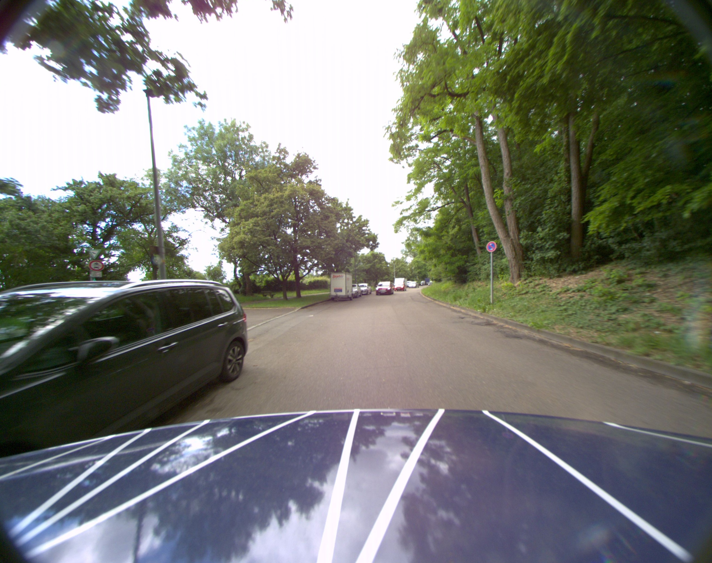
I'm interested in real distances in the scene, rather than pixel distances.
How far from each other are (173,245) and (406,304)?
28563 mm

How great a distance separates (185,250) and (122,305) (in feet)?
107

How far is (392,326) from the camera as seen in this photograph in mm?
8637

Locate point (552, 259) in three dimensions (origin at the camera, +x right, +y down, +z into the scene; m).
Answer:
(7.57, -0.97, 9.69)

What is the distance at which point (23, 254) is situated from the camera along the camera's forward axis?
16884mm

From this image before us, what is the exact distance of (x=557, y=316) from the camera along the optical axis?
7102mm

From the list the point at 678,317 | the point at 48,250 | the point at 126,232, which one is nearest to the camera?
the point at 678,317

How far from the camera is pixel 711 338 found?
4157mm

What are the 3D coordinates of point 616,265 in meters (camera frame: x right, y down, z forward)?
(9.10, -0.65, 8.77)

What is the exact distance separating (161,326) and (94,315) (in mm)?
651

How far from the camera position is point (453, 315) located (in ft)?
36.7

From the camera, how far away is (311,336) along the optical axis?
7.95 meters

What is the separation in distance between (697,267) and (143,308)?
1154 cm

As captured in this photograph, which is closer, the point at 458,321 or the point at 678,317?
the point at 678,317

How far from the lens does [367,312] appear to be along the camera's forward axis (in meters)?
12.6

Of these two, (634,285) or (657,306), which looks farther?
(634,285)

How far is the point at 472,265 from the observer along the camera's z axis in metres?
18.7

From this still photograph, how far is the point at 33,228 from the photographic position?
16.1 meters

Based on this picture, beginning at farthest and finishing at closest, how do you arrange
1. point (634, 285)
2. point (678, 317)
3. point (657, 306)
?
1. point (634, 285)
2. point (657, 306)
3. point (678, 317)

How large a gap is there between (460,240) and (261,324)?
16.0 meters

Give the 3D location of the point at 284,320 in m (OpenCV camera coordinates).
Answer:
(-3.22, 1.59, 11.00)

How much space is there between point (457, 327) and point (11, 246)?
25.1m

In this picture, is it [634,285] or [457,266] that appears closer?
[634,285]
